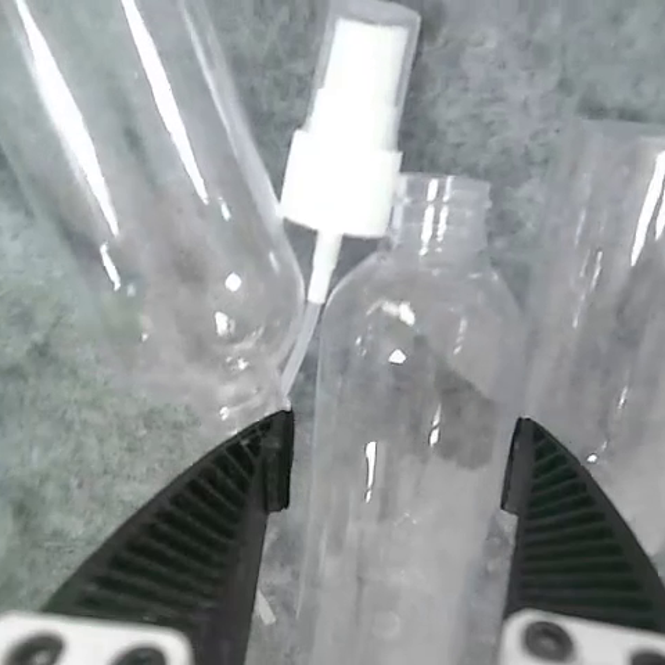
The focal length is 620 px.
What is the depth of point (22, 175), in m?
0.14
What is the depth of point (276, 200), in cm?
14.5
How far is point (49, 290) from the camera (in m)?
0.15
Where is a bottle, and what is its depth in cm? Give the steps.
Location: (108, 103)
Edges: (58, 226), (256, 155)
Span in pixels = √((256 − 58)² + (226 − 155)²) = 210 px
Actual span ≈ 4.8 cm
Depth = focal length × actual span / span in pixels = 620 × 4.8 / 210 = 14.2 cm
